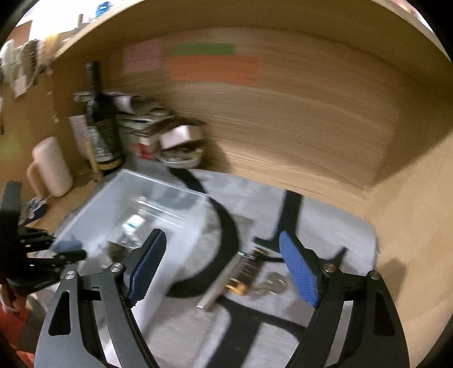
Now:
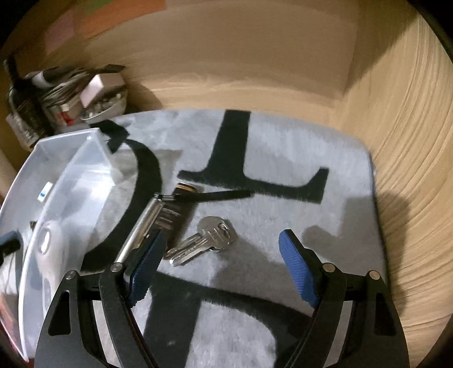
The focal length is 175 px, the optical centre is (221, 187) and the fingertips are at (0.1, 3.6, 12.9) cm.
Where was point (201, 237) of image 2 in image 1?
[267, 284]
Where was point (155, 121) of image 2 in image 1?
[229, 185]
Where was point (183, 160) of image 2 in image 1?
[255, 228]
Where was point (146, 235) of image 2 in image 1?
[232, 278]
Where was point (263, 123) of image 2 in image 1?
[310, 206]
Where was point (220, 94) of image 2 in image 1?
[279, 172]
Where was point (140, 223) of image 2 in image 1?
[229, 270]
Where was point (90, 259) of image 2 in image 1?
[177, 289]
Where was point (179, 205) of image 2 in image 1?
[255, 262]
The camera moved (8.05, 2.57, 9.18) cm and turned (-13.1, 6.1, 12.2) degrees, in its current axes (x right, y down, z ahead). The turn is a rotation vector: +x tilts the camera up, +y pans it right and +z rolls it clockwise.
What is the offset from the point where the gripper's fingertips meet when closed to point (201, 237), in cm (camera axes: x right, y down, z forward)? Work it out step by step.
Match in image 1: (267, 284)
Lens distortion: too large to triangulate
Depth by eye ≈ 15.2 cm
Right of the camera ≈ -1.8 cm
Down from the camera ≈ 4.5 cm
Offset = (right, down, depth) − fingertips = (-1.8, 4.5, 15.2) − (0.1, 3.6, 12.9) = (-1.9, 0.9, 2.3) cm
Is that point where the fingertips would close? no
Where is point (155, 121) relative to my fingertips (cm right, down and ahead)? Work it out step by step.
Match in image 1: (229, 185)
Lens distortion: too large to triangulate
Depth by eye ≈ 26.7 cm
Right of the camera ≈ -11.3 cm
Down from the camera ≈ -11.3 cm
Offset = (right, down, depth) − fingertips = (-11.3, -11.3, 26.7) − (0.1, 3.6, 12.9) = (-11.4, -14.9, 13.8) cm
Is that point where the fingertips would close? no
